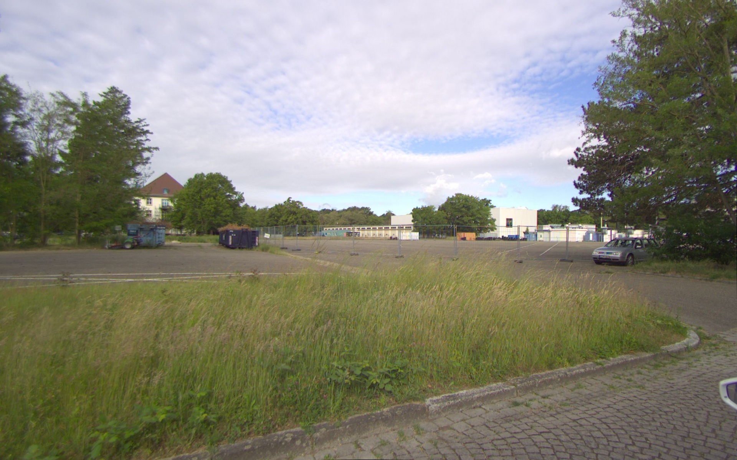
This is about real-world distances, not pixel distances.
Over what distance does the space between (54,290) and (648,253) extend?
72.8 ft

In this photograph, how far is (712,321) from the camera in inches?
283

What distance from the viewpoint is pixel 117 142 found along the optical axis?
2620 centimetres

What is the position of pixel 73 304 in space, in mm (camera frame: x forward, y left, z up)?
(5804, 4570, -1052)

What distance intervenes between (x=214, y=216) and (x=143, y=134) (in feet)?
81.0

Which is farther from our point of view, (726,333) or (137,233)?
(137,233)

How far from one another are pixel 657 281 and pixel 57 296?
15703 millimetres

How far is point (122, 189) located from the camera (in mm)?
23356

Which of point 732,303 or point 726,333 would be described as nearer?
point 726,333

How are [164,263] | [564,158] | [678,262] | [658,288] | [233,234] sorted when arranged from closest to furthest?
[658,288], [164,263], [678,262], [564,158], [233,234]

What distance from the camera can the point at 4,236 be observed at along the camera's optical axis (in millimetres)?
21648

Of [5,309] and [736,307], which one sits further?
[736,307]

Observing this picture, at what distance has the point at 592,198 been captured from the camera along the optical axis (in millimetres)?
23893

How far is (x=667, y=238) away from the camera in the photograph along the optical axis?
17271mm

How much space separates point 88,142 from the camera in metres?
24.3

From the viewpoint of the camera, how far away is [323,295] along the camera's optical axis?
6441mm

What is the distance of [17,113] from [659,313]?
3376 cm

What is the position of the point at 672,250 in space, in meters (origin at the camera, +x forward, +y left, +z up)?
(17.30, -13.77, -0.76)

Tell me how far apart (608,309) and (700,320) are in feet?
8.32

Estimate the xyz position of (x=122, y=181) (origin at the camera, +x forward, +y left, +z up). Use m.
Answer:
(27.18, 17.90, 3.58)

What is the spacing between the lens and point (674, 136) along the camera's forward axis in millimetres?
16763

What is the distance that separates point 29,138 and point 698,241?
35886 millimetres

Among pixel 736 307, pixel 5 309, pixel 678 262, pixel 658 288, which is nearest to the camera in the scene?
pixel 5 309
